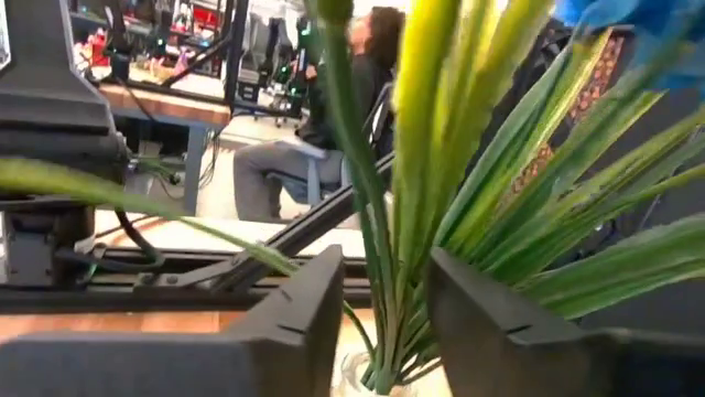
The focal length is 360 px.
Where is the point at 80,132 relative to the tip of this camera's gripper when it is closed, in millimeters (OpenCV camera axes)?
(-201, -67, 136)

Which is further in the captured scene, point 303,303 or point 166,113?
point 166,113

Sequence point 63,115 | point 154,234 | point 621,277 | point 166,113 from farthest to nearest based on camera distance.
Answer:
point 166,113 > point 154,234 > point 63,115 > point 621,277

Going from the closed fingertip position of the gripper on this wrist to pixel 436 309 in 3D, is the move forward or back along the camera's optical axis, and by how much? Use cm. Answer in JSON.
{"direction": "back", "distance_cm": 1.8}

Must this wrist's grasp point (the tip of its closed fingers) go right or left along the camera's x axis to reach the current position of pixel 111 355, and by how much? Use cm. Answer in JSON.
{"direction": "left", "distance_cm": 3.3}

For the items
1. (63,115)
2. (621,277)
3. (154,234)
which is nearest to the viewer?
(621,277)

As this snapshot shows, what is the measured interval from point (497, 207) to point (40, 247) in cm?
32.0

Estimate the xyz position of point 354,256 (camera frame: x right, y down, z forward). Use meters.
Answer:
(-0.001, 0.068, 0.442)

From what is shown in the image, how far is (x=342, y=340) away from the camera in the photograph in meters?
0.326

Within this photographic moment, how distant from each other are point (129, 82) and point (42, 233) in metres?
1.167

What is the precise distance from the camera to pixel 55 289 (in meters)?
0.278

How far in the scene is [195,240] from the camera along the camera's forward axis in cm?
41.1

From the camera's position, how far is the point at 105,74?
1184 millimetres

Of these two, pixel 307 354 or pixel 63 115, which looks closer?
pixel 307 354

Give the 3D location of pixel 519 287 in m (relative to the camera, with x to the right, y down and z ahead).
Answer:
(0.053, 0.028, 0.115)

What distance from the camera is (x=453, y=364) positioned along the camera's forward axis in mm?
82

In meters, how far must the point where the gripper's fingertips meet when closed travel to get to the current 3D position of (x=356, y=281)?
0.298

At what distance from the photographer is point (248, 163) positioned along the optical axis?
1.724 meters

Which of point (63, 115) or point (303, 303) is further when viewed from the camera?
point (63, 115)

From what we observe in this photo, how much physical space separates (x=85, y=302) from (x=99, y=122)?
5.66 inches

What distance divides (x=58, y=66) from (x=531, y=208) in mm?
321

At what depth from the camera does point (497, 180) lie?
0.111m

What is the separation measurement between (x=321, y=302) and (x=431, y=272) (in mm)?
37

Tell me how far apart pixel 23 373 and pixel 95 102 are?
287 millimetres

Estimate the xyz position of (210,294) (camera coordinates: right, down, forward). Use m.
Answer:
(-0.128, 0.083, 0.316)

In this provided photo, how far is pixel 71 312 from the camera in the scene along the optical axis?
279mm

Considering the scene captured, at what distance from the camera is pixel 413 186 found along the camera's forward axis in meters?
0.102
